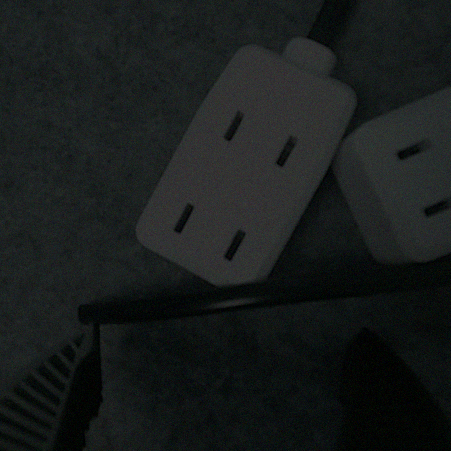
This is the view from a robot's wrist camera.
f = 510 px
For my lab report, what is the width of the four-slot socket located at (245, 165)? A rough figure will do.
1 in.
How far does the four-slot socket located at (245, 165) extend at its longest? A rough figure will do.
2 in.
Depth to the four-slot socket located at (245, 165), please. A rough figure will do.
4 in.
